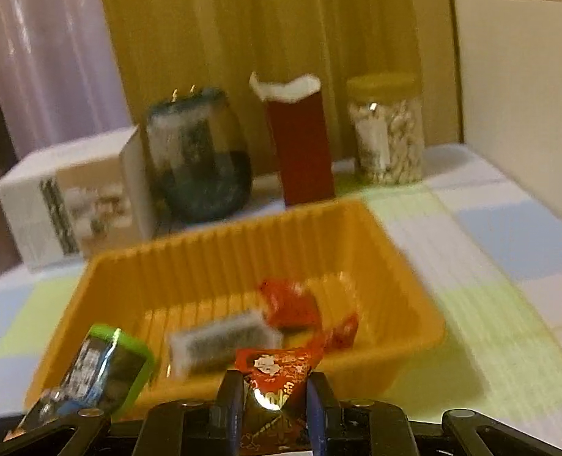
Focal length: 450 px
The real-world distance between the red candy at column 275, row 389 and the tray at column 422, row 332 is approximately 0.15 metres.
The real-world distance between the spot at column 131, row 364 and the spot at column 57, row 96 is approximately 1.50 metres.
The real-world distance between the spot at column 342, row 327 and the spot at column 354, row 363 is approximately 0.07 metres.
